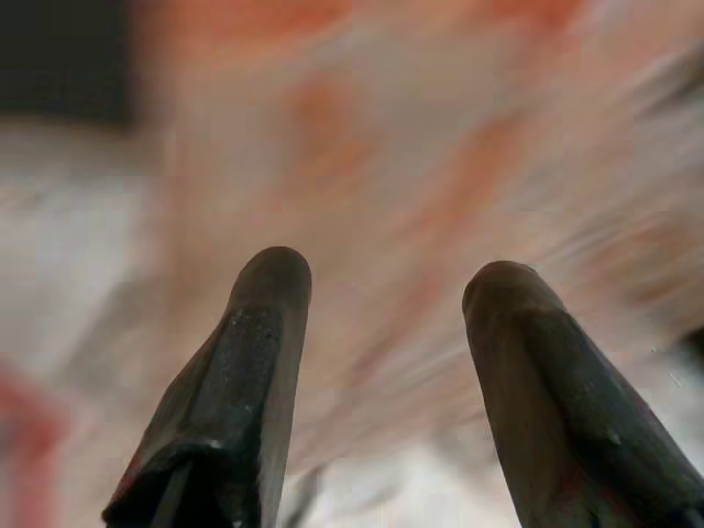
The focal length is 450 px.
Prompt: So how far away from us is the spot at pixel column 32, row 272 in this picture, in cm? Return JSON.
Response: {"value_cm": 85.2}

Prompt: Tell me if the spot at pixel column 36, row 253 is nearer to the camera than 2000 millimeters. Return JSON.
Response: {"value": true}

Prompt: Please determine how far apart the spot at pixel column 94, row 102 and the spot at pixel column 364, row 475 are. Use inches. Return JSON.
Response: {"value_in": 33.1}

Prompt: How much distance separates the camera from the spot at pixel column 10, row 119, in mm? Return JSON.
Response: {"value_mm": 880}

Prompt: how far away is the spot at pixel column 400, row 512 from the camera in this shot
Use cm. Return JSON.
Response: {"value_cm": 82.1}

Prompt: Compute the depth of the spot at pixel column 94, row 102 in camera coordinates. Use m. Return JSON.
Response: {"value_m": 0.779}

